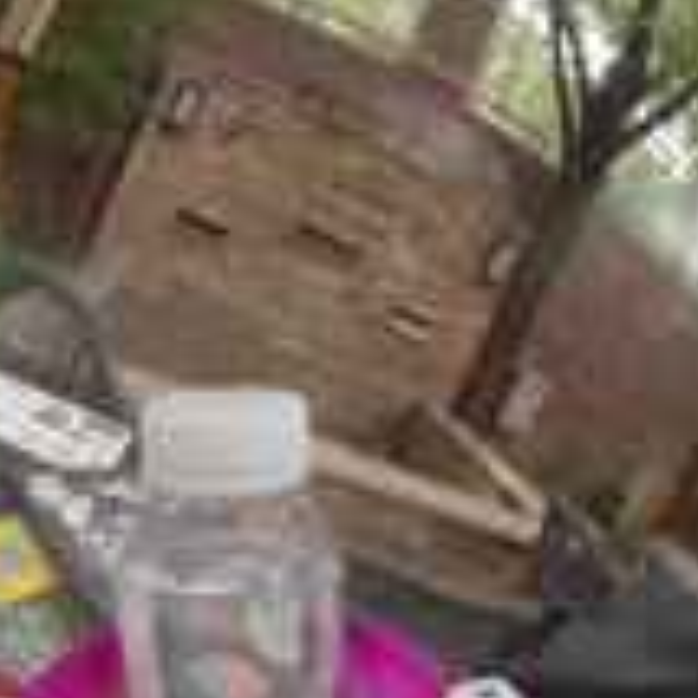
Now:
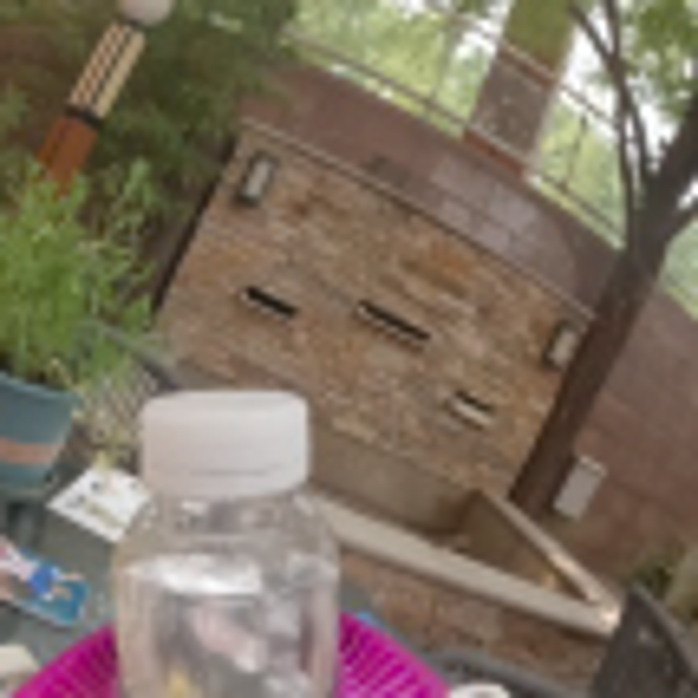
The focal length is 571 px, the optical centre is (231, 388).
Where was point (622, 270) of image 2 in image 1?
[561, 189]
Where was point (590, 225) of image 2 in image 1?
[528, 145]
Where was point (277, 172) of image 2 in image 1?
[205, 99]
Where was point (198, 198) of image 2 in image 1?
[127, 129]
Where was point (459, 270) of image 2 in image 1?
[391, 188]
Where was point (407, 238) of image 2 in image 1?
[337, 158]
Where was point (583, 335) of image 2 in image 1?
[521, 252]
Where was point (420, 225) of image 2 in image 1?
[350, 145]
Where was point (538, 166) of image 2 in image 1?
[479, 91]
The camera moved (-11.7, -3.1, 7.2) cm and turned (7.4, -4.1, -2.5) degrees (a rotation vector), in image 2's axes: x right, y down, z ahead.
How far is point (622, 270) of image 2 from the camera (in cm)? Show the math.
In image 1: (561, 189)
Lens distortion: too large to triangulate
Depth by eye ≈ 286.1 cm
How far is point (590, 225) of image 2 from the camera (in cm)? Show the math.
In image 1: (528, 145)
Lens distortion: too large to triangulate
Depth by eye ≈ 291.1 cm
